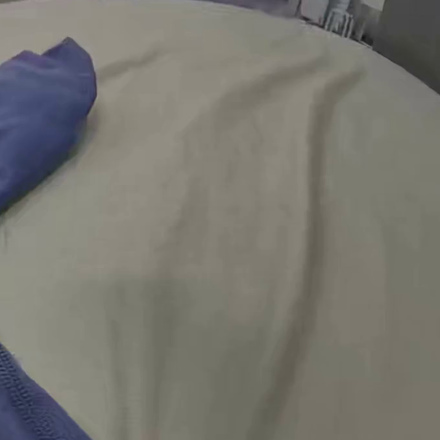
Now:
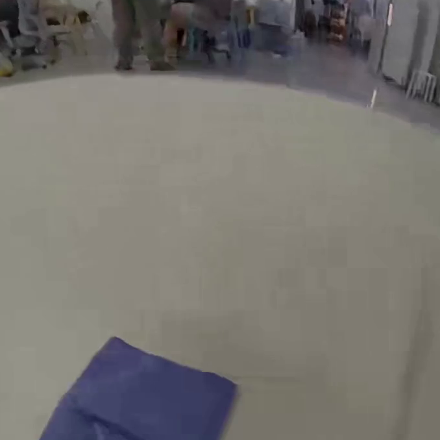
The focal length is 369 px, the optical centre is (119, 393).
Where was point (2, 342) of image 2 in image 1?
out of view
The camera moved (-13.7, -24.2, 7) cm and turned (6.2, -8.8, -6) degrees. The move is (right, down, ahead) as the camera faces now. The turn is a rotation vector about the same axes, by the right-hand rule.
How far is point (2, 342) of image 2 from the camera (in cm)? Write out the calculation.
In image 1: out of view, so can't triangulate
Depth ≈ 24.1 cm
